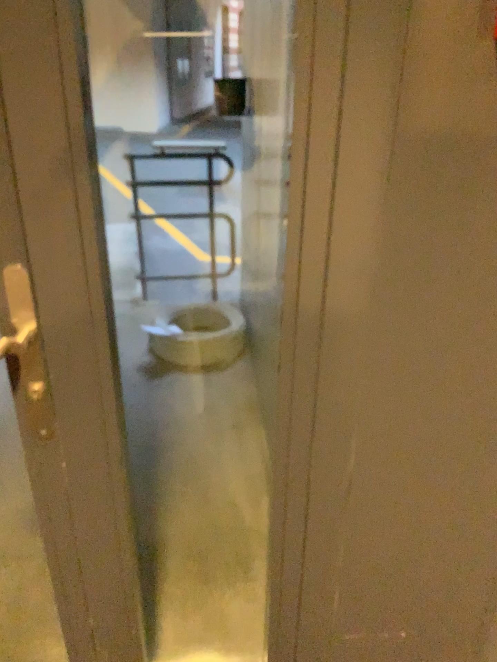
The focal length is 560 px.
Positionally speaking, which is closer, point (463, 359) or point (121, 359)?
point (463, 359)

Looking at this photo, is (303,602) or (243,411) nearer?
(303,602)

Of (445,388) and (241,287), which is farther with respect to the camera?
(241,287)

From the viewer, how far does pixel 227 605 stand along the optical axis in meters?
1.60

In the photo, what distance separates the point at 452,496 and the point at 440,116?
2.15 feet

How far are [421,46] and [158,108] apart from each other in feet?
3.46

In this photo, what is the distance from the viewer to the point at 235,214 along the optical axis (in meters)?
2.25

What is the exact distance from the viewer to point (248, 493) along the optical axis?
2002 mm

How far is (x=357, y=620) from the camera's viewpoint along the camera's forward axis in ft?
3.71

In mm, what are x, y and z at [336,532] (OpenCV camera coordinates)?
(163, 383, 1023)

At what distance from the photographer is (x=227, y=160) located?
1.79m

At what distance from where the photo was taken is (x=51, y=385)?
2.80 ft

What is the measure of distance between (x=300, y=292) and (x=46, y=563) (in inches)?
27.4

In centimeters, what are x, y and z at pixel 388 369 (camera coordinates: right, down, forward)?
(22, 7, 87)

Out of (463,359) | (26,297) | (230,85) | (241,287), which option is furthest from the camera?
(241,287)

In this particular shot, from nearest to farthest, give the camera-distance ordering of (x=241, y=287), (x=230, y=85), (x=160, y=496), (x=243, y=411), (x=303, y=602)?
(x=303, y=602), (x=230, y=85), (x=160, y=496), (x=243, y=411), (x=241, y=287)

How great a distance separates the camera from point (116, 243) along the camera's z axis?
6.95 feet

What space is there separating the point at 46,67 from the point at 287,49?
288 mm

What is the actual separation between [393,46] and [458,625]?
1122 mm

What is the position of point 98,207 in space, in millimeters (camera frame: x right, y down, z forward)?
(-202, -159, 757)

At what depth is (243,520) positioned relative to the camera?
190 cm

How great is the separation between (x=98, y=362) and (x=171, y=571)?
3.68 feet

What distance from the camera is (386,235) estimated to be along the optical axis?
767 millimetres
